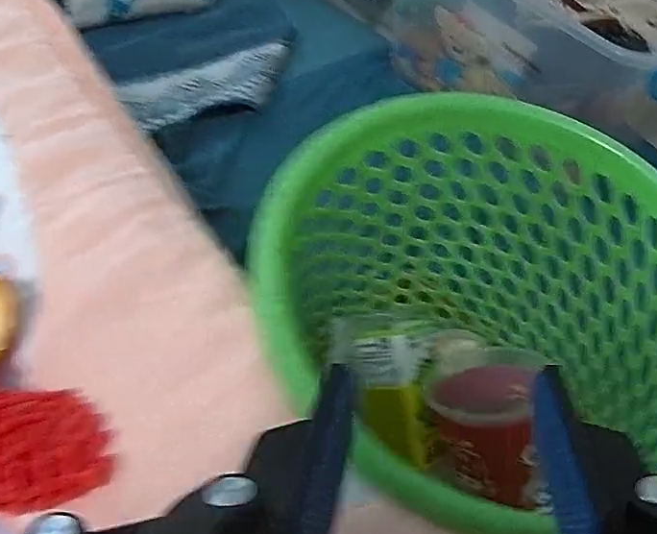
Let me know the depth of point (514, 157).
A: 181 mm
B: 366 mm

B

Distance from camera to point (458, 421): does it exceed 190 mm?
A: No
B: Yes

B

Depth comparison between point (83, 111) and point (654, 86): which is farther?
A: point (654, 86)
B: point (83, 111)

A

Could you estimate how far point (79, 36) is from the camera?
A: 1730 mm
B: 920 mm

B

